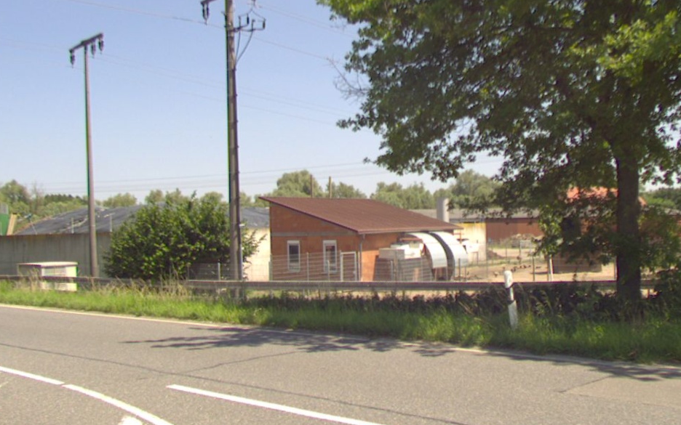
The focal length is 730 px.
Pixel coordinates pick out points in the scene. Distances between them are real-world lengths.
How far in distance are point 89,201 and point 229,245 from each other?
35.3 feet

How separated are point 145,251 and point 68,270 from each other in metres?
12.1

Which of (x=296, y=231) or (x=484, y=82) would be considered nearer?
(x=484, y=82)

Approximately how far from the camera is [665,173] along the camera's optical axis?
17.5 metres

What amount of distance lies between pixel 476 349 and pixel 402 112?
772cm

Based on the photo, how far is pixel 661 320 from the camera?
380 inches

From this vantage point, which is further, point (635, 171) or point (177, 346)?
point (635, 171)

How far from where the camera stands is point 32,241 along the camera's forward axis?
172 feet

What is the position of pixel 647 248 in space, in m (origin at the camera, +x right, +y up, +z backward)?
(5.80, -0.67, -13.58)

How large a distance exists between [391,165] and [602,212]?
15.5 feet

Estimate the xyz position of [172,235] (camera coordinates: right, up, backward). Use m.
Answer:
(-7.00, -0.92, -30.44)

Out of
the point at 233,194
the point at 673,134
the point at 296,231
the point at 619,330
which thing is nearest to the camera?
the point at 619,330

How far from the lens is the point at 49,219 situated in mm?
59491

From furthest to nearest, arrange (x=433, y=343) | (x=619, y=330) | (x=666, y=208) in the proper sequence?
(x=666, y=208) > (x=433, y=343) > (x=619, y=330)

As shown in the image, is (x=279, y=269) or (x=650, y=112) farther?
(x=279, y=269)

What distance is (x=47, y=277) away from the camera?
40124mm

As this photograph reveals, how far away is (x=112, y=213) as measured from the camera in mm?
55434

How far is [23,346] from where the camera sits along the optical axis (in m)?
11.5

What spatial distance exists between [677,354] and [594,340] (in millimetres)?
1030

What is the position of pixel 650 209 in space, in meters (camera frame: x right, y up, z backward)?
(6.80, 0.05, -15.77)

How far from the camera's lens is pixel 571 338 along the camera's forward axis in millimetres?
9443

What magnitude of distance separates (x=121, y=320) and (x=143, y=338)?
3.31 m

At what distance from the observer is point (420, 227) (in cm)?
4394
